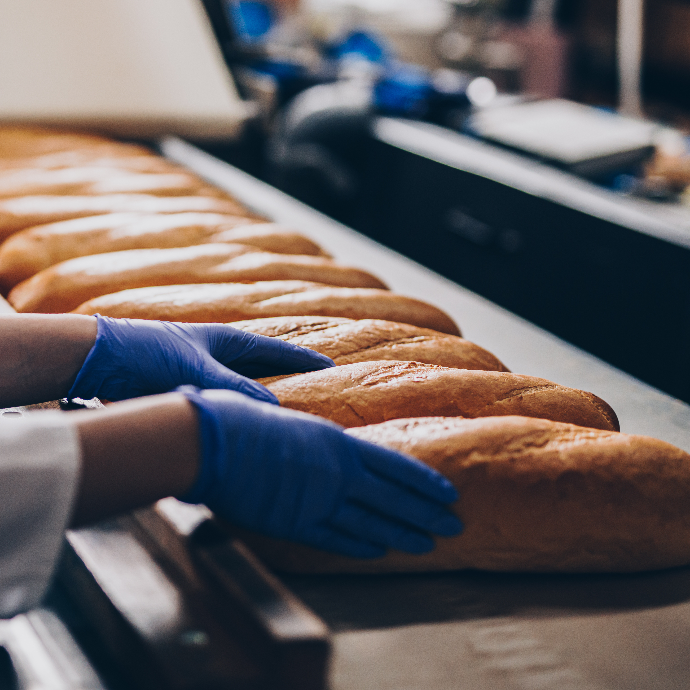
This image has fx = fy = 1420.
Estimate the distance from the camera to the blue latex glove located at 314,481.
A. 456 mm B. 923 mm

B

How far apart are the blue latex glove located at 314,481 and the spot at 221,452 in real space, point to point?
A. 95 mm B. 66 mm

B

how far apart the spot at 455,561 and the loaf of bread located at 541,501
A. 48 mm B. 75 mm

B

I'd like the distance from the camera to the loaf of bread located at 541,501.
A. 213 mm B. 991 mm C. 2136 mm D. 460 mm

B

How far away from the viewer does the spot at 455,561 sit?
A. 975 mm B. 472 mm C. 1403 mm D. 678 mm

A

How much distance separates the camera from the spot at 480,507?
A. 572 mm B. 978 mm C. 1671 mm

B

